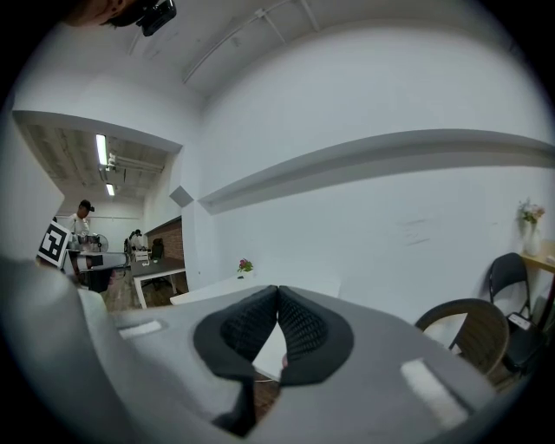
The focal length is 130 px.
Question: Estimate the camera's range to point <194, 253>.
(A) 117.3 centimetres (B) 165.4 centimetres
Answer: A

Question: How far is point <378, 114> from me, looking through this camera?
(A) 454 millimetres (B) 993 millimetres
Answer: A

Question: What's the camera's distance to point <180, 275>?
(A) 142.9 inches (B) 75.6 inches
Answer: B

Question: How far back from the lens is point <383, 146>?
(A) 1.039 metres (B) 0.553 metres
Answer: B

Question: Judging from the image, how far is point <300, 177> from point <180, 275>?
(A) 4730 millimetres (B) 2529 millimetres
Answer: B

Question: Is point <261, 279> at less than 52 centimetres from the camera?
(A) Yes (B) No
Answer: B

